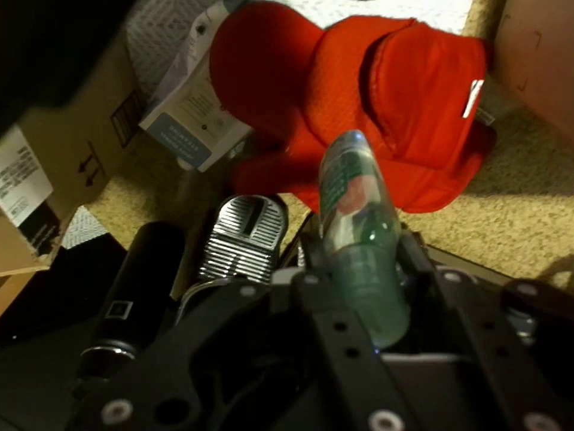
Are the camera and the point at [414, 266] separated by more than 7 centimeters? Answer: Yes.
